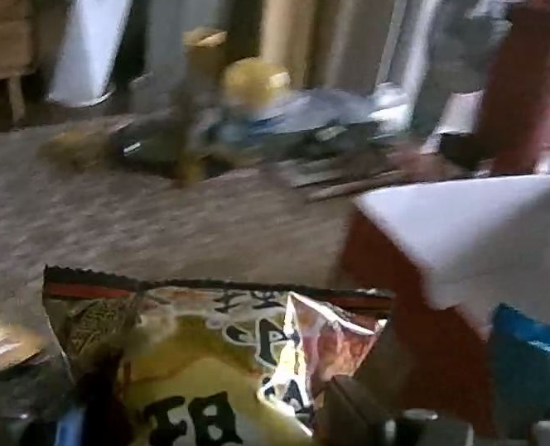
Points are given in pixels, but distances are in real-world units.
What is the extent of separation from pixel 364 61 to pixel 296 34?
215 millimetres

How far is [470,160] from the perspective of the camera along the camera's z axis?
2.030 ft

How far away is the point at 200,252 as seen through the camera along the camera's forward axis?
0.53m

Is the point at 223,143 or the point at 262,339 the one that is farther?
the point at 223,143

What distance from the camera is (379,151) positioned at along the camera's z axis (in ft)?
2.36

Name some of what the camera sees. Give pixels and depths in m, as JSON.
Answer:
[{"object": "box", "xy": [525, 243], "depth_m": 0.582}]

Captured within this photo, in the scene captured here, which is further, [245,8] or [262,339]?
[245,8]

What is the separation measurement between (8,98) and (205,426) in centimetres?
178.1

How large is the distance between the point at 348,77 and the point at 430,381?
151.8 cm

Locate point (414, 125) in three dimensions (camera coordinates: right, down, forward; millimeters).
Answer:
(177, -123, 762)

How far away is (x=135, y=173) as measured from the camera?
0.62 m

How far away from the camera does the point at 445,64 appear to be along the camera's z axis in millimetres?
2031

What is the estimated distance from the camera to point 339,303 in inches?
6.31

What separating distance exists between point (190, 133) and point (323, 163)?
165mm

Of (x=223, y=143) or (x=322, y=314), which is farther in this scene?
(x=223, y=143)

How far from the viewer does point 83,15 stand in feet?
5.23

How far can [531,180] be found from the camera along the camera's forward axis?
53.7 cm

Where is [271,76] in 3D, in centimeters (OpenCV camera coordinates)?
(-0.3, -14.9, 61.9)
